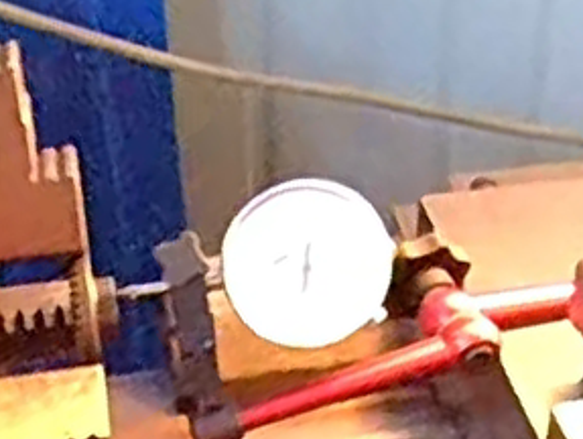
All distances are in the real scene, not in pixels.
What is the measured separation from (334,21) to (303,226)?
35.39 inches

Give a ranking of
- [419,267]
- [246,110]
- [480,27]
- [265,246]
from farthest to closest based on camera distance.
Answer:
[480,27]
[246,110]
[419,267]
[265,246]

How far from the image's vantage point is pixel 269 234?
1.316 feet

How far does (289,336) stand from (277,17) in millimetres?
905

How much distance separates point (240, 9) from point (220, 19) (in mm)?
23

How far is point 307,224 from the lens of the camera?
1.323ft

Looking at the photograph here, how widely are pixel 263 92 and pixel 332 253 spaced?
416 millimetres

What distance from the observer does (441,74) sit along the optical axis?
131.7 centimetres

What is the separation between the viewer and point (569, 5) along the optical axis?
4.045 feet

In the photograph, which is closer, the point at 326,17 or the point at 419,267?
the point at 419,267

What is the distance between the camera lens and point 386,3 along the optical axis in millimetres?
1269

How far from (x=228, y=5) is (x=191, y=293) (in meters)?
0.87

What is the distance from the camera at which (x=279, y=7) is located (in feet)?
4.16

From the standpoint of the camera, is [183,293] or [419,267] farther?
[419,267]

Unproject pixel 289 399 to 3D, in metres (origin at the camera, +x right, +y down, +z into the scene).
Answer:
(-0.001, 0.063, 0.422)

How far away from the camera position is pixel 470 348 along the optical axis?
0.42 metres

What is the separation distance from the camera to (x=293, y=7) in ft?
4.16

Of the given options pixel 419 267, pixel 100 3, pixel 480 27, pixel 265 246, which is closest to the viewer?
pixel 265 246

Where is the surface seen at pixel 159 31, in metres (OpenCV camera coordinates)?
(-0.111, -0.159, 1.044)

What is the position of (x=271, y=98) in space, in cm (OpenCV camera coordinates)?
(-1.3, -8.0, 81.4)

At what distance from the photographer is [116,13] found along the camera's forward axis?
3.306 feet

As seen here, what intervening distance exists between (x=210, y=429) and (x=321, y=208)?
8.8 cm

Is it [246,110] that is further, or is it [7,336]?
[246,110]
